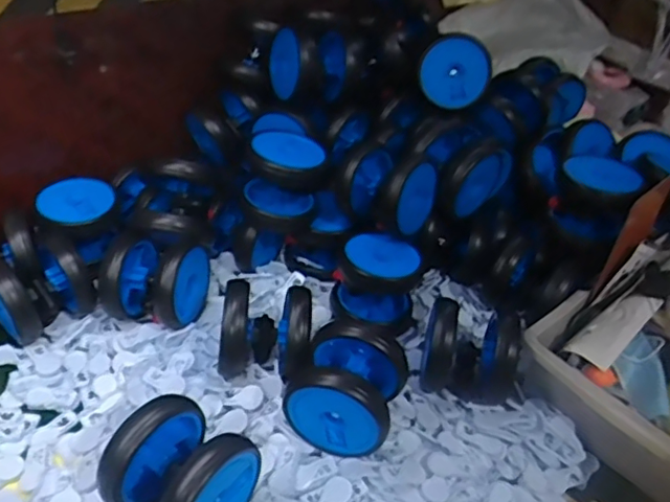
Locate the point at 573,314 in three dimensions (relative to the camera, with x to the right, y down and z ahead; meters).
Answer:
(0.370, 0.098, 0.948)

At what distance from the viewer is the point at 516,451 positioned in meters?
0.824

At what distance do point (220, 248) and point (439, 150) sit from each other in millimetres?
430

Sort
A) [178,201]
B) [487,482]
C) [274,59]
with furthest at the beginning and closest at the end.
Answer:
[274,59] → [178,201] → [487,482]

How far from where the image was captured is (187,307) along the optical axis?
0.917 metres

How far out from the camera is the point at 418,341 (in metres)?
0.961

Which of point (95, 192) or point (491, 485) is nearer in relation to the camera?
point (491, 485)

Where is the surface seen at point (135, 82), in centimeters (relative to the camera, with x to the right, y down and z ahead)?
(-34.8, -29.5, 106.6)

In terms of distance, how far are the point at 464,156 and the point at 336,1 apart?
17.23 inches

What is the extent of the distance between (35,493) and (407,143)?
2.477 ft

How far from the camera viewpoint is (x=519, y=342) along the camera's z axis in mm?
836

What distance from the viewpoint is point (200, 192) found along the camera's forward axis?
990 millimetres

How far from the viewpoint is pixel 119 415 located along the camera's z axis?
797 millimetres

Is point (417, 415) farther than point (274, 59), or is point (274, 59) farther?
point (274, 59)

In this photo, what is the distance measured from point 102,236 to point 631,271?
87.5 cm

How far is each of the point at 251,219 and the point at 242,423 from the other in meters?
0.364

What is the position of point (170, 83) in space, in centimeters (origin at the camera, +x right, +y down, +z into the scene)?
(-30.0, -30.6, 111.2)

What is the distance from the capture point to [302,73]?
39.56 inches

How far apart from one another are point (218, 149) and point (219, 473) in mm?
671

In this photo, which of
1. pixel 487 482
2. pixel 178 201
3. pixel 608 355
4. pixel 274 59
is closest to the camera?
pixel 487 482

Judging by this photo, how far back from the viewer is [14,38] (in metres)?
0.884

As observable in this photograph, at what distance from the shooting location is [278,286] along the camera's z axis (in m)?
1.036

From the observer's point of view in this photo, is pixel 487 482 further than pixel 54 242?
No
